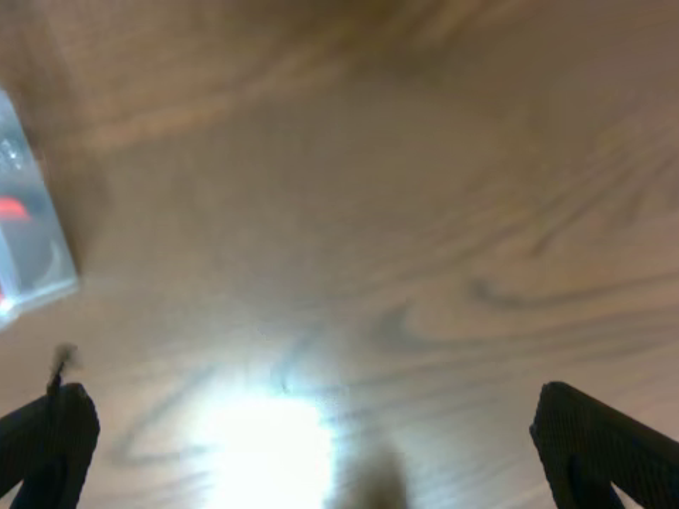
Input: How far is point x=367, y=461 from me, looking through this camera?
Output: 0.361 m.
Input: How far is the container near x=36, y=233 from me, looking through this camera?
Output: 0.304 m.
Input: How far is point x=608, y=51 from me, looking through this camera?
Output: 0.353 m.
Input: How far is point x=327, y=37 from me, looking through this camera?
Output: 0.345 m.
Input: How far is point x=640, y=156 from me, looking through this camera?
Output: 0.357 m.
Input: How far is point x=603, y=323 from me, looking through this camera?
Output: 0.362 m.
